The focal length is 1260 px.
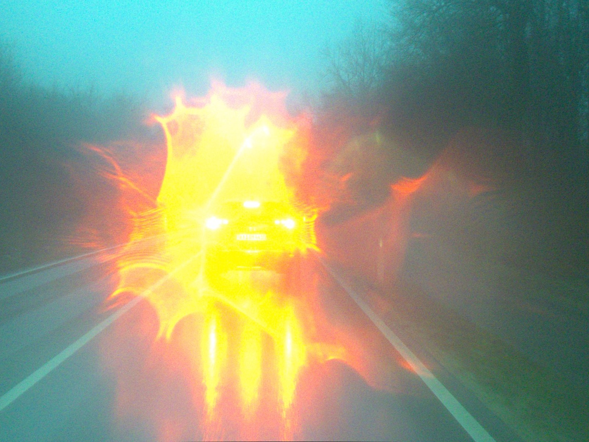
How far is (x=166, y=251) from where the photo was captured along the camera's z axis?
2136cm

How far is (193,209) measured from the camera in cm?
2121

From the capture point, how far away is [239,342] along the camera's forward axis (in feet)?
69.2

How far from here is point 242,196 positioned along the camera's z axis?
2129cm

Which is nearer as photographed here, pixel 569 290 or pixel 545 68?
pixel 569 290

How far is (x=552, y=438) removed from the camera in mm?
8401

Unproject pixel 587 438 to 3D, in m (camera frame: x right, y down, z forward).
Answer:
(1.97, 1.45, 8.50)

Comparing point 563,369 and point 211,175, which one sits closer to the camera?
point 563,369

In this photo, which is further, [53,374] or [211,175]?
[211,175]

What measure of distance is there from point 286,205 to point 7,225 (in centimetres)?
637

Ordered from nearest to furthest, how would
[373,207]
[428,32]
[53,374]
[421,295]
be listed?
[53,374], [421,295], [373,207], [428,32]

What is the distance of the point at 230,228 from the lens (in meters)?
21.2

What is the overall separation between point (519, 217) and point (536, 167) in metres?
1.80

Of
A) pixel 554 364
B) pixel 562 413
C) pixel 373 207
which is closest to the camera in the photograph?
pixel 562 413

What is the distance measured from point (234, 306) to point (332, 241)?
1987mm

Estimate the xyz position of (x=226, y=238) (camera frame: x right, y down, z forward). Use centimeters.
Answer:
(-115, 30, 2130)

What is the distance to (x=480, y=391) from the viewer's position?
10.4 meters

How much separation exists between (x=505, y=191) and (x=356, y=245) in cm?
2074

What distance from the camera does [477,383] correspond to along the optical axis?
10756 mm

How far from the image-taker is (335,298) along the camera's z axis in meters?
21.2

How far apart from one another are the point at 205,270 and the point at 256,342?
1.46m

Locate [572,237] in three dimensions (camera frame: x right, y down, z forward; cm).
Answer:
(847, 49, 3857)

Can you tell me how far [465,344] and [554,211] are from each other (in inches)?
1036
